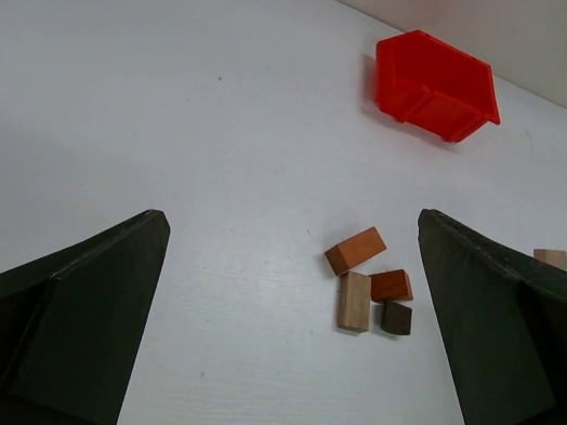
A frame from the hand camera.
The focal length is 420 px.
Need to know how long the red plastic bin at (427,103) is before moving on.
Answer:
The estimated length of the red plastic bin at (427,103) is 7.9in.
